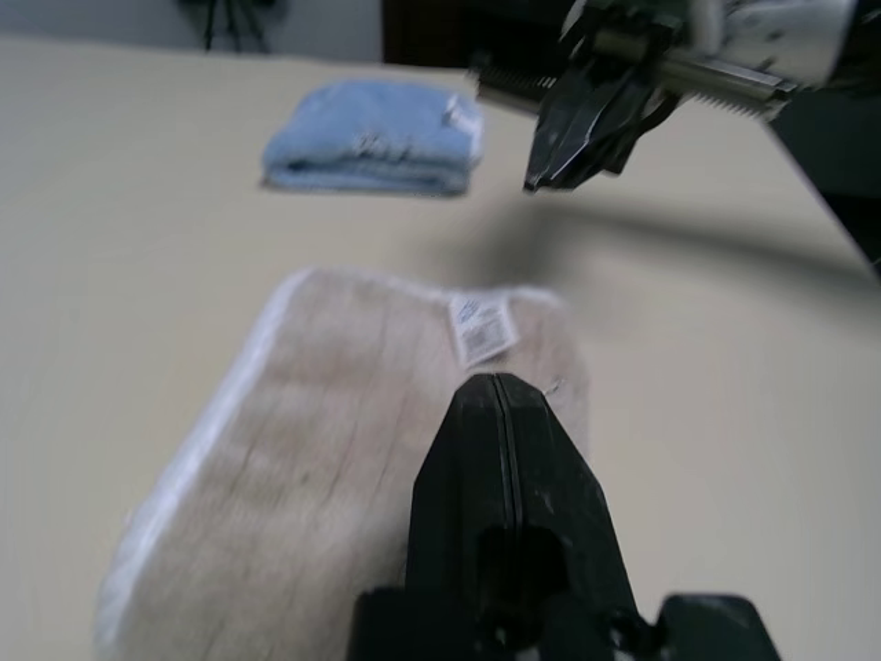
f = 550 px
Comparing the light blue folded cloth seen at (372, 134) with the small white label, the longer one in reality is the light blue folded cloth.
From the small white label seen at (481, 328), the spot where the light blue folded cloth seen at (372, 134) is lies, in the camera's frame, 66 mm left, 142 mm up and 168 mm forward.
